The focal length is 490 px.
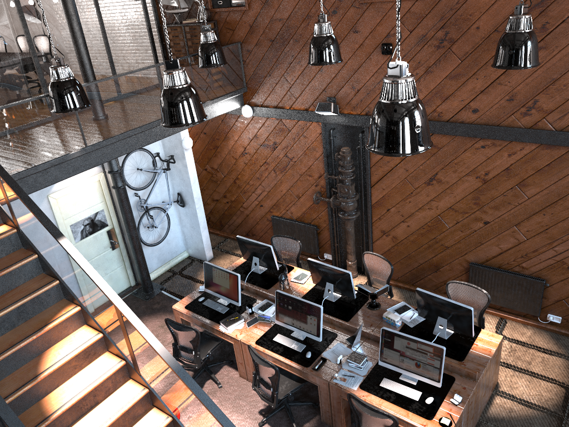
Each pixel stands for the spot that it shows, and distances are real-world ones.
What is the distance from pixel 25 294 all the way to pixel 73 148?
2.13 m

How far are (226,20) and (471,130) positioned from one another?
4.30 meters

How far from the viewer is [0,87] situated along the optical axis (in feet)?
23.1

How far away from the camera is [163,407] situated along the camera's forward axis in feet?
15.2

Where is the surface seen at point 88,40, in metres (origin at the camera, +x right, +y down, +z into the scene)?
(-3.17, -2.79, 7.97)

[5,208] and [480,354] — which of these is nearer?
[5,208]

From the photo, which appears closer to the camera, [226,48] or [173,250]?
[226,48]

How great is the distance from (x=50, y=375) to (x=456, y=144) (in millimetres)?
5502

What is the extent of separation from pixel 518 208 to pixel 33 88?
7.17 metres

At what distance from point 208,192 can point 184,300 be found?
3.43 metres

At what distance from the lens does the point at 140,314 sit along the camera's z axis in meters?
8.31

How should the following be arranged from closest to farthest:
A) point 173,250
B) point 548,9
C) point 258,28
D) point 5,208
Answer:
point 5,208, point 548,9, point 258,28, point 173,250

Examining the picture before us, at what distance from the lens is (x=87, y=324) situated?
4.88 meters

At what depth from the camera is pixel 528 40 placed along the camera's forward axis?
4.69 metres

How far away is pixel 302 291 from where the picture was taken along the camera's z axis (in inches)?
283

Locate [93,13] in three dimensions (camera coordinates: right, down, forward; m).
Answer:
(-3.08, -3.22, 7.95)

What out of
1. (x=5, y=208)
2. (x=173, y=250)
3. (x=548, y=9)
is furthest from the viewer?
(x=173, y=250)

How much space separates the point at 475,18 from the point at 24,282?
5780 millimetres

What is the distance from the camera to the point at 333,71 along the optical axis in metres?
7.30

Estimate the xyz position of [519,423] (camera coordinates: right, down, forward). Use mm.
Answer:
(2717, 2422, 5689)

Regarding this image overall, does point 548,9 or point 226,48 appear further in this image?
point 226,48

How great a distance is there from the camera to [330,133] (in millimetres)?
7821

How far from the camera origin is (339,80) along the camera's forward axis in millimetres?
7303
